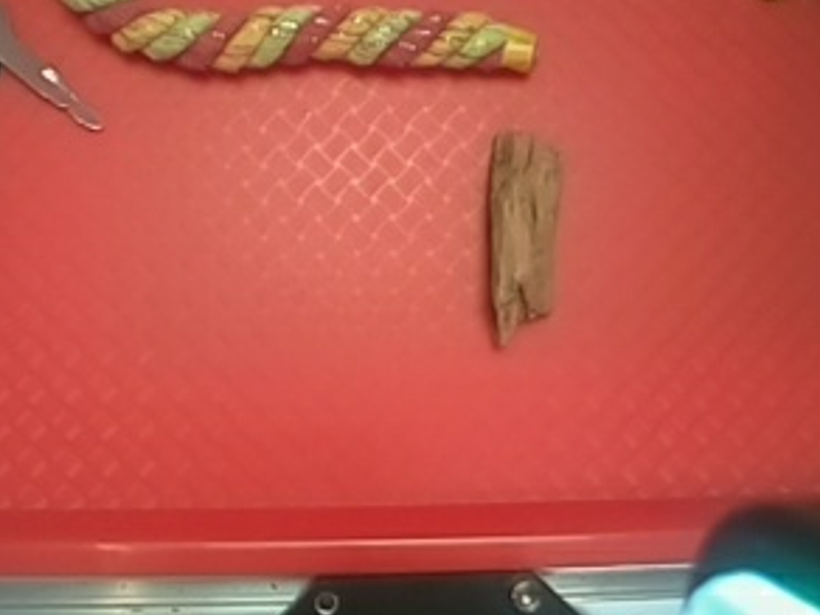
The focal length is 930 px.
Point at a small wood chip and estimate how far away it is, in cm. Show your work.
Pixel: (523, 234)
Edge pixels: (525, 133), (525, 324)
Size in the image = 324 - 133 = 191 px
Real size ~ 6.0 cm
Distance from the camera = focal length * real size / size in the image = 930 * 6.0 / 191 = 29.2 cm
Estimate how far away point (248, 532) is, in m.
0.281
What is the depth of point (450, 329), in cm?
29.3
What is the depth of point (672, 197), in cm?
29.7
